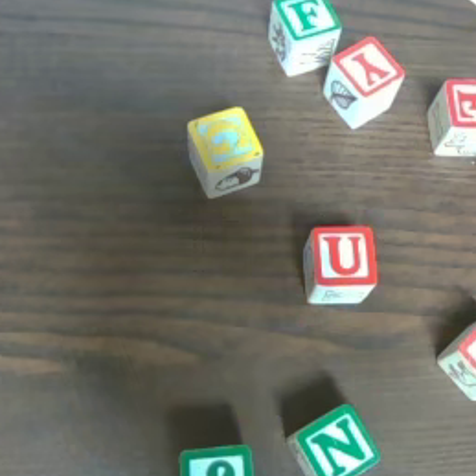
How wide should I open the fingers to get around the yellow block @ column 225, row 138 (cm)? 2.8 cm.
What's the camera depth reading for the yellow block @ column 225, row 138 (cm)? 29.6 cm.
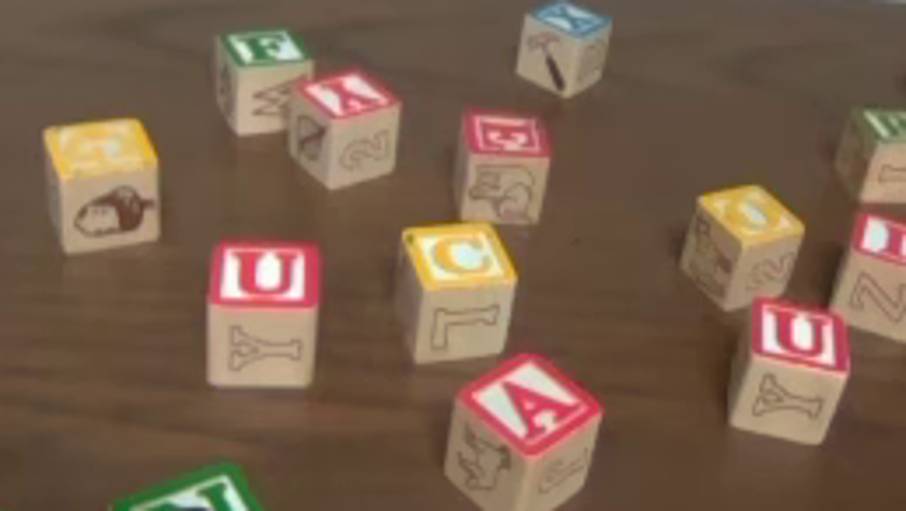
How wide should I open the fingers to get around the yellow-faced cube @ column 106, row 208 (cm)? 3.2 cm.
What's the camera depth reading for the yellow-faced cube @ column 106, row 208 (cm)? 36.0 cm.
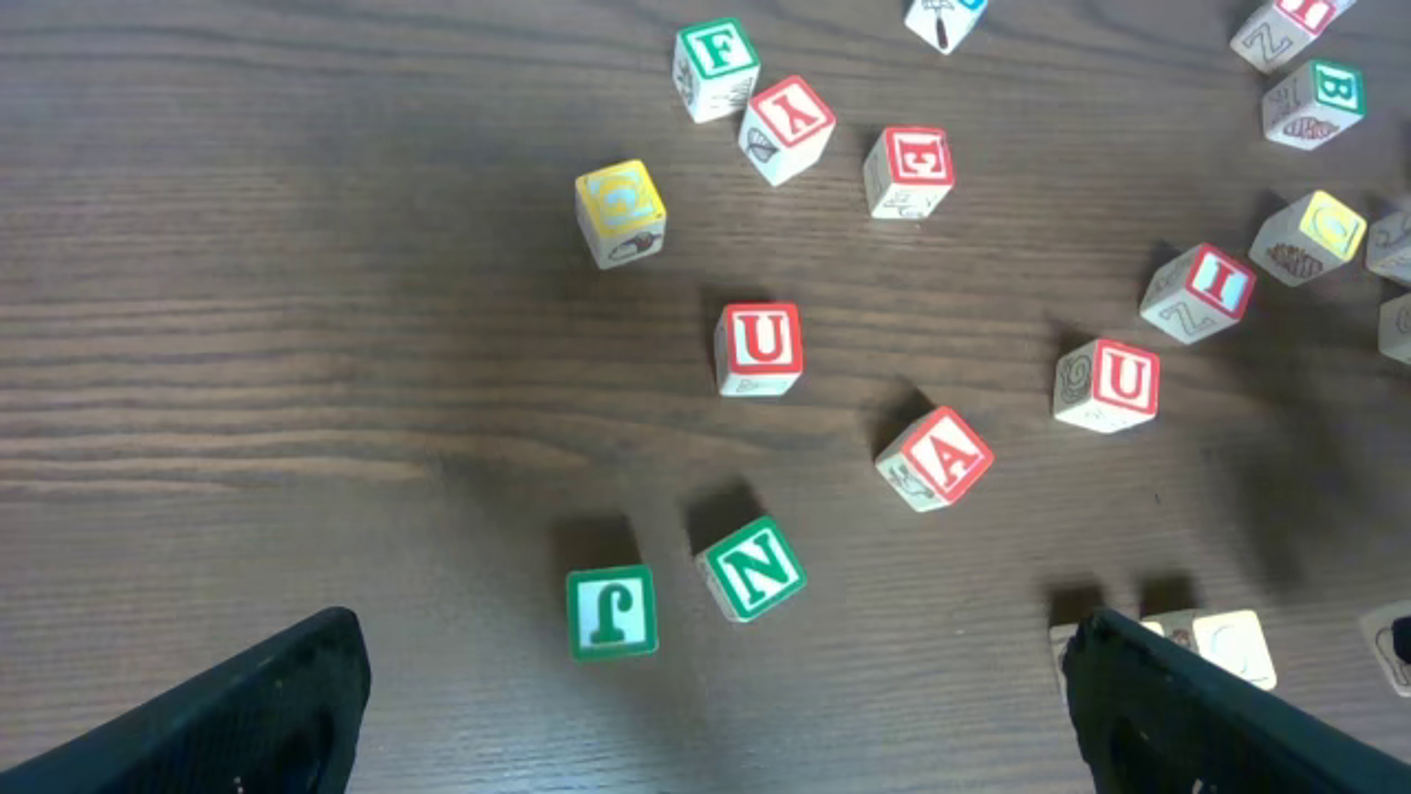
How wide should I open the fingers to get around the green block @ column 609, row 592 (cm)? 3.1 cm.
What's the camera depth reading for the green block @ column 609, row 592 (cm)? 25.3 cm.
